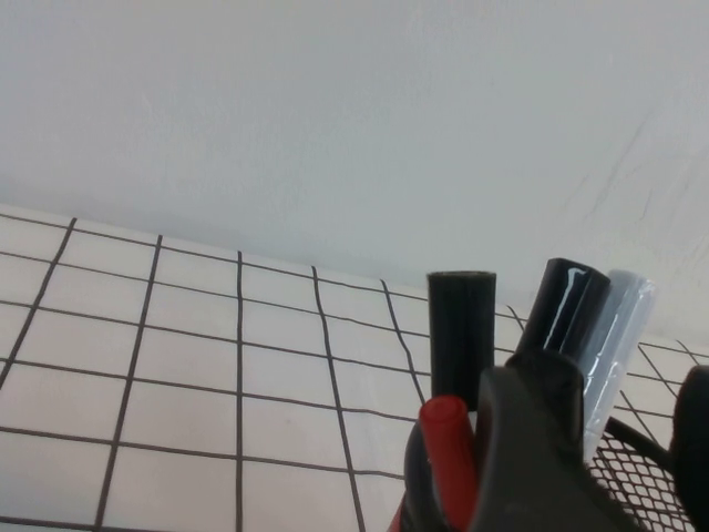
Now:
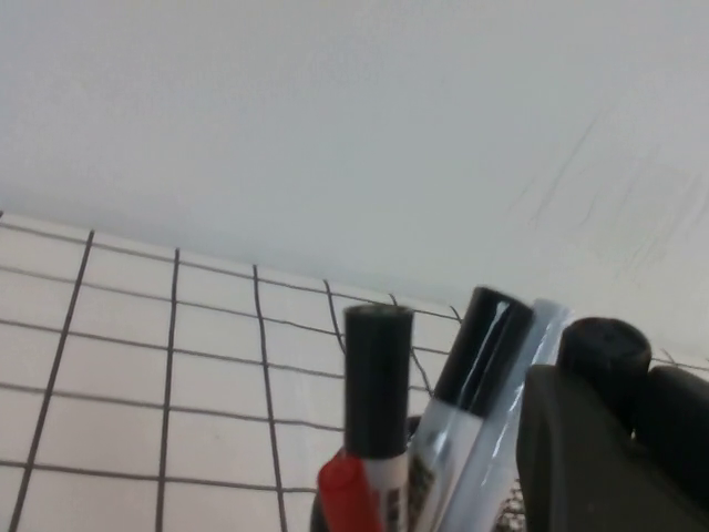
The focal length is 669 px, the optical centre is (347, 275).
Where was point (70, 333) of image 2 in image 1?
[146, 326]
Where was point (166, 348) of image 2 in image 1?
[236, 341]
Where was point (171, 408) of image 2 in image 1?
[243, 394]
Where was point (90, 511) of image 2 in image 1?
[175, 486]
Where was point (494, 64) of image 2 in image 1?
[548, 63]
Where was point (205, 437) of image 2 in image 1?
[277, 422]
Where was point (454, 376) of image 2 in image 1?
[534, 338]
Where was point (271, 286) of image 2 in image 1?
[331, 285]
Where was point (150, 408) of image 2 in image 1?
[224, 394]
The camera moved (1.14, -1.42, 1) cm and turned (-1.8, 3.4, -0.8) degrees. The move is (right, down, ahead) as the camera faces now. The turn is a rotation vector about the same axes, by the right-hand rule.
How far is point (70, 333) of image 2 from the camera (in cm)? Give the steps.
Same point in image 1: (146, 326)
Lens distortion: small
With the camera's turn undone = (146, 326) rotated by (1.8, -3.4, 0.8) degrees = (102, 303)
Disparity in x = 102 - 70 = 32 px
Pixels from centre = 102 - 347 = -245 px
Depth = (focal length · move right - pixels from centre · move ahead) / disparity = (669 · 1.14 - (-245) · 1) / 32 = (762.66 - (-245)) / 32 = 1007.66 / 32 = 31.5 cm
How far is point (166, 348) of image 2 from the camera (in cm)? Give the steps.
Same point in image 1: (236, 341)
Lens distortion: small
With the camera's turn undone = (236, 341) rotated by (1.8, -3.4, 0.8) degrees = (194, 319)
Disparity in y = 319 - 348 = -29 px
Pixels from centre = 319 - 275 = 44 px
Depth = (focal length · move down - pixels from centre · move ahead) / disparity = (669 · (-1.42) - 44 · 1) / (-29) = (-949.98 - 44) / (-29) = -993.98 / (-29) = 34.3 cm
